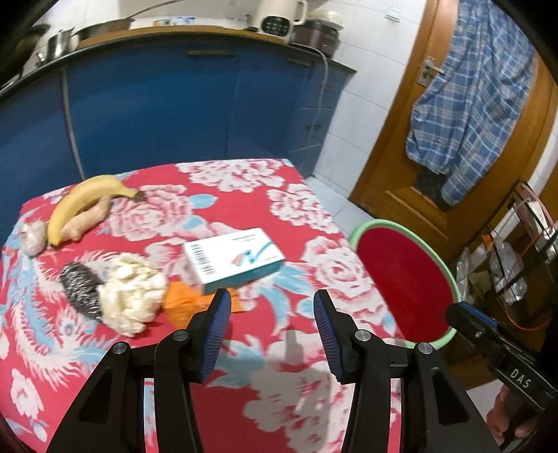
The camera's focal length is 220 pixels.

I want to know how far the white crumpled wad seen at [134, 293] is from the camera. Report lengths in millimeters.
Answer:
About 142 millimetres
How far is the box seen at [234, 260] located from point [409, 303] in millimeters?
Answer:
About 415 millimetres
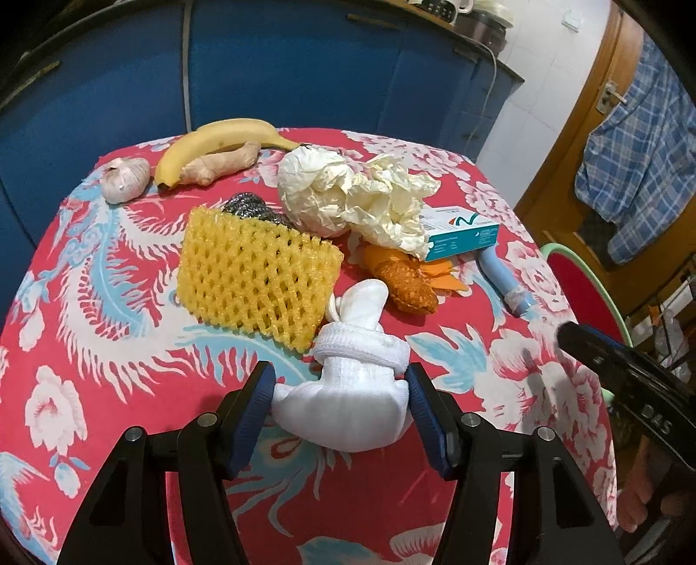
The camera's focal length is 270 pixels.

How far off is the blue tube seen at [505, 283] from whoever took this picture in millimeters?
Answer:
About 183 millimetres
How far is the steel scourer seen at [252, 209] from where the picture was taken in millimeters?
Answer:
About 139 millimetres
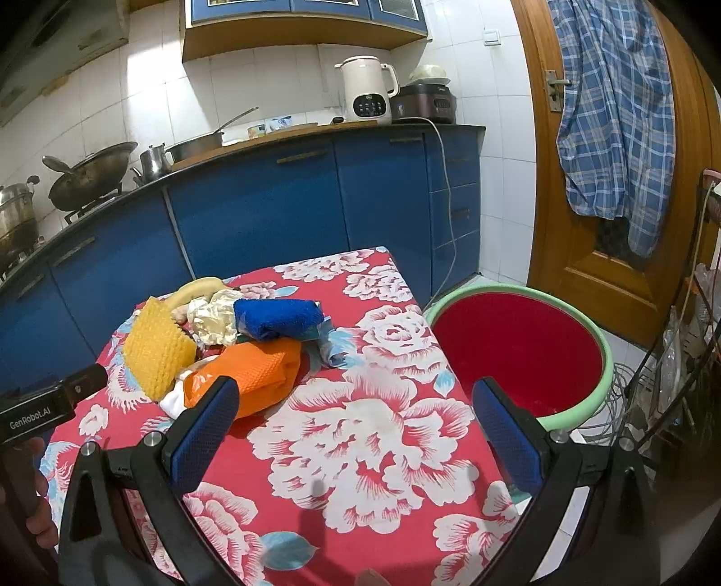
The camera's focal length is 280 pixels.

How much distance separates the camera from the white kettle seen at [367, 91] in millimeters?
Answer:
About 776 millimetres
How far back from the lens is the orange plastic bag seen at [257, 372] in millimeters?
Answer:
About 213 millimetres
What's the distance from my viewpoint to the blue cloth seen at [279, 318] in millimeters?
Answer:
About 224 millimetres
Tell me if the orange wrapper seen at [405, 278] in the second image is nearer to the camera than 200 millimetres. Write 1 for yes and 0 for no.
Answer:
1
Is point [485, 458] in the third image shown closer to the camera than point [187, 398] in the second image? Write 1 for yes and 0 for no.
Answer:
0
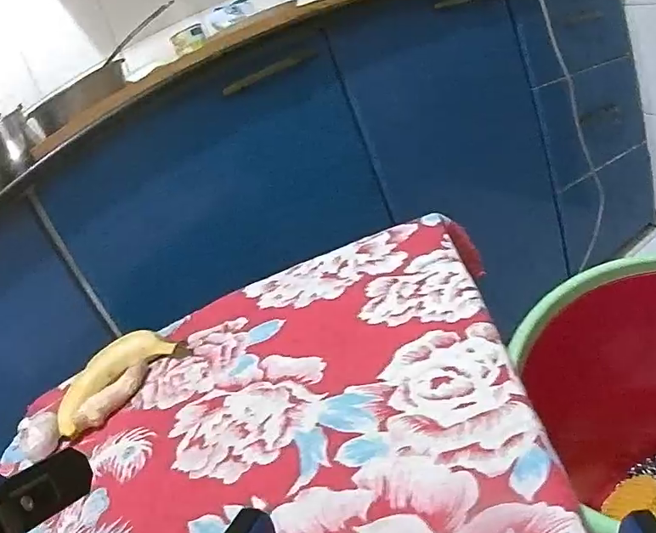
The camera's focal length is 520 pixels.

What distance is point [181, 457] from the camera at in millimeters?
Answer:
About 349 millimetres
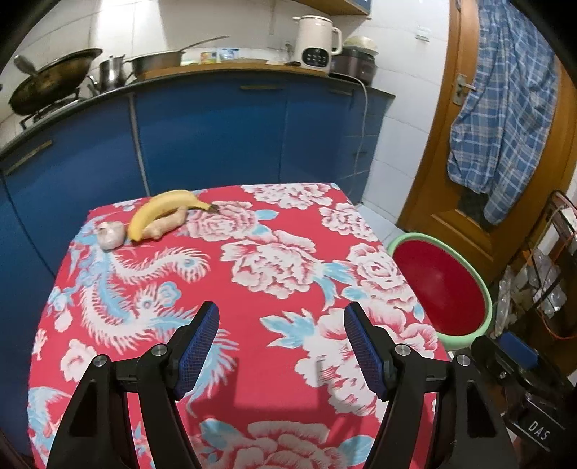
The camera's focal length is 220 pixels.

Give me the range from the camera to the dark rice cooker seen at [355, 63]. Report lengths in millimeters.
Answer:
About 820 millimetres
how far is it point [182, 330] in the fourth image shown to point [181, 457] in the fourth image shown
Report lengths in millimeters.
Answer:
About 212 millimetres
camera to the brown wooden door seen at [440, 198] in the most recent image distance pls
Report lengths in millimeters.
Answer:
About 994 millimetres
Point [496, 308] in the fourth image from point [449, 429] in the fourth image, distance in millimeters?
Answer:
About 817 millimetres
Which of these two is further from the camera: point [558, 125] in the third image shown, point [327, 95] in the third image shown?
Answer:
Point [327, 95] in the third image shown
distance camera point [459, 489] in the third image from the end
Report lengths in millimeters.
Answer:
About 146 millimetres
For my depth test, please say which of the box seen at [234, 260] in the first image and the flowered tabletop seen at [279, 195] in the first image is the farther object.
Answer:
The flowered tabletop
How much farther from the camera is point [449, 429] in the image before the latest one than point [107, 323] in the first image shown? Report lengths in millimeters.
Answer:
136 millimetres
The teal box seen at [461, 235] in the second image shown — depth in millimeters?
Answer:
About 171 millimetres
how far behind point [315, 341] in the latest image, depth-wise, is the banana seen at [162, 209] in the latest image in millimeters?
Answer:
About 119 millimetres
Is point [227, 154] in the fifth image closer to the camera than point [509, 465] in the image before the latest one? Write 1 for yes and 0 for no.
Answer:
0
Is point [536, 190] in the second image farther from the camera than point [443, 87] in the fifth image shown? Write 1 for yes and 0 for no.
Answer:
1
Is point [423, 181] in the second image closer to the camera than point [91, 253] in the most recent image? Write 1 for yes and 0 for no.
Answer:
1
